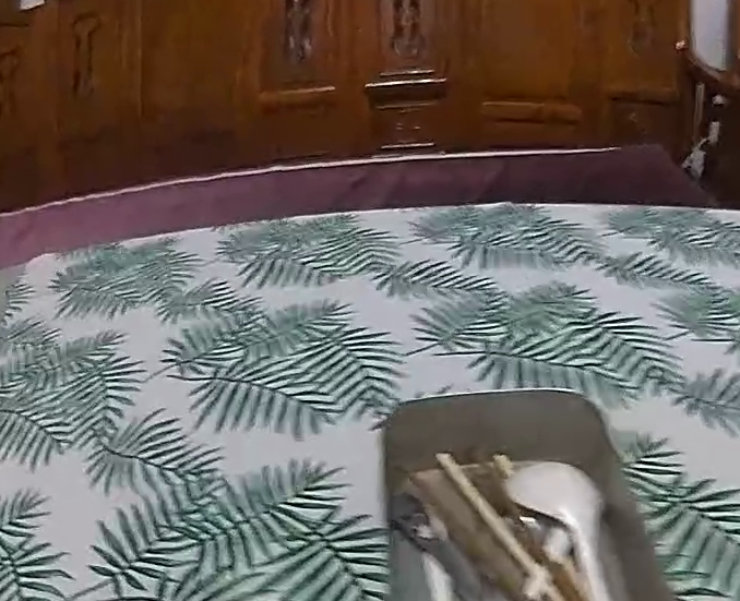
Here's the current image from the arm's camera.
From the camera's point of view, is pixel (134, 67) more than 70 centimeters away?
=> yes
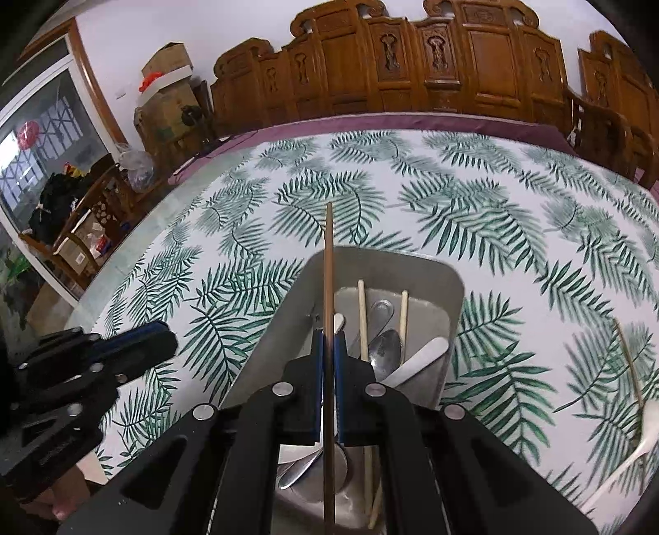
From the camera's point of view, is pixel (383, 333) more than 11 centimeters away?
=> yes
